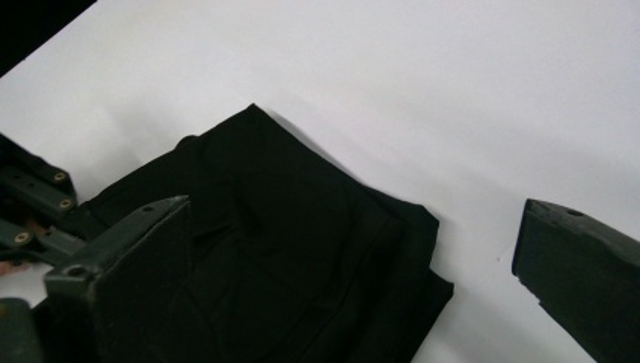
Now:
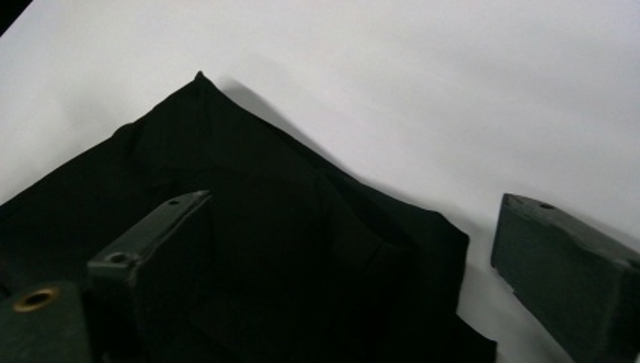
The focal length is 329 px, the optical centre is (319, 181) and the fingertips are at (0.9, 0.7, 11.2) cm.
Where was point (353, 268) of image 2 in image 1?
[367, 240]
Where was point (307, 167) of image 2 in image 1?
[334, 176]
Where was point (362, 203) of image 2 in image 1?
[374, 198]
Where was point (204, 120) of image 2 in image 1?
[258, 138]
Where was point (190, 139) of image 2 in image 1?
[247, 151]
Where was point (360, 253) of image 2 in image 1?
[371, 230]
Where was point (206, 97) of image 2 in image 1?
[260, 122]
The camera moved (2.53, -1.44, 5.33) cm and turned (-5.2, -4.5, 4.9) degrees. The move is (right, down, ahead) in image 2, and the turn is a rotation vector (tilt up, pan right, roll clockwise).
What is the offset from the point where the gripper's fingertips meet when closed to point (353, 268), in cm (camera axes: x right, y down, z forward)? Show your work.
In image 1: (367, 240)
Lens distortion: small
With the camera's turn undone = (367, 240) rotated by (5.2, 4.5, -4.9) degrees = (397, 205)
Parallax in y = 205 - 268 = -63 px
Pixels from centre = 205 - 181 = 24 px
Depth = (focal length * move down - pixels from centre * move ahead) / parallax = (329 * (-1.44) - 24 * 5.33) / (-63) = (-473.76 - 127.92) / (-63) = -601.68 / (-63) = 9.6 cm
Right of the camera = (x - centre x) * depth / focal length = (353 - 319) * 9.6 / 329 = 1.0 cm
Down from the camera = (y - centre y) * depth / focal length = (268 - 181) * 9.6 / 329 = 2.5 cm
From the fingertips = (right, down, depth) - fingertips = (1.0, 2.5, 9.6) - (0.9, 0.7, 11.2) = (0.1, 1.8, -1.6) cm
If I closed now, would that point be between the fingertips? maybe
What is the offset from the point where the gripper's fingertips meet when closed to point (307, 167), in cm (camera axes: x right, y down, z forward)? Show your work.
In image 1: (334, 176)
Lens distortion: small
With the camera's turn undone = (334, 176) rotated by (5.2, 4.5, -4.9) degrees = (358, 144)
Parallax in x = 358 - 307 = 51 px
Pixels from centre = 358 - 319 = 39 px
Depth = (focal length * move right - pixels from centre * move ahead) / parallax = (329 * 2.53 - 39 * 5.33) / 51 = (832.37 - 207.87) / 51 = 624.5 / 51 = 12.2 cm
Right of the camera = (x - centre x) * depth / focal length = (307 - 319) * 12.2 / 329 = -0.4 cm
Down from the camera = (y - centre y) * depth / focal length = (167 - 181) * 12.2 / 329 = -0.5 cm
From the fingertips = (right, down, depth) - fingertips = (-0.4, -0.5, 12.2) - (0.9, 0.7, 11.2) = (-1.3, -1.2, 1.0) cm
If I closed now, would that point be between the fingertips? maybe
